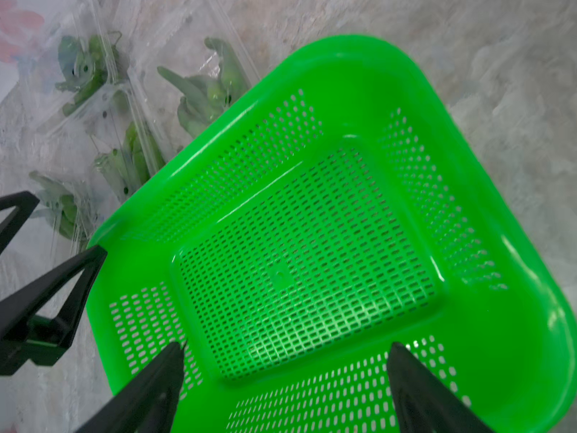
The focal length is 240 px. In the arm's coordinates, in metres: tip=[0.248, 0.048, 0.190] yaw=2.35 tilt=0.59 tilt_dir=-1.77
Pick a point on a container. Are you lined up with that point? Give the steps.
Container: at (176, 48)
Going straight down, the gripper lands at: (350, 270)
Offset right in the picture ≈ -0.234 m
Offset up in the picture ≈ 0.268 m
Picture right, in the arm's axes = (cos(yaw), sin(yaw)) = (cos(2.35), sin(2.35)) = (-0.703, 0.711)
Picture up, in the arm's axes = (-sin(yaw), cos(yaw)) = (-0.711, -0.703)
Move = offset right × picture right + offset up × picture up = -0.234 × (-0.703, 0.711) + 0.268 × (-0.711, -0.703) = (-0.026, -0.355) m
Target = tip + move = (0.248, 0.048) + (-0.026, -0.355) = (0.222, -0.307) m
Distance to move = √((-0.026)² + (-0.355)²) = 0.356 m
Lined up (within 0.02 m)? 0.356 ≥ 0.02, so no
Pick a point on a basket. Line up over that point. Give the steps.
Basket: at (325, 235)
Going straight down, the gripper lands at: (350, 270)
Offset right in the picture ≈ -0.027 m
Offset up in the picture ≈ 0.034 m
Picture right, in the arm's axes = (cos(yaw), sin(yaw)) = (cos(2.35), sin(2.35)) = (-0.703, 0.711)
Picture up, in the arm's axes = (-sin(yaw), cos(yaw)) = (-0.711, -0.703)
Move = offset right × picture right + offset up × picture up = -0.027 × (-0.703, 0.711) + 0.034 × (-0.711, -0.703) = (-0.005, -0.043) m
Target = tip + move = (0.248, 0.048) + (-0.005, -0.043) = (0.243, 0.005) m
Distance to move = √((-0.005)² + (-0.043)²) = 0.043 m
Lined up to begin with (within 0.02 m)? 0.043 ≥ 0.02, so no
